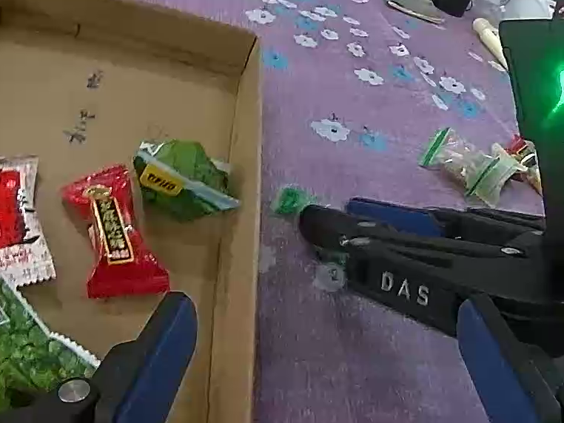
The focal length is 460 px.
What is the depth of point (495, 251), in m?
0.15
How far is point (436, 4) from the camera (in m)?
0.62
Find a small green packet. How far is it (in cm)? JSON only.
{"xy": [179, 180], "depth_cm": 19.2}
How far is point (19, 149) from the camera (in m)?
0.20
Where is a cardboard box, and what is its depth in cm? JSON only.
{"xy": [27, 47], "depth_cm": 25.3}
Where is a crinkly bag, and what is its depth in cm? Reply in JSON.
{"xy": [7, 237], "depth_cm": 15.4}
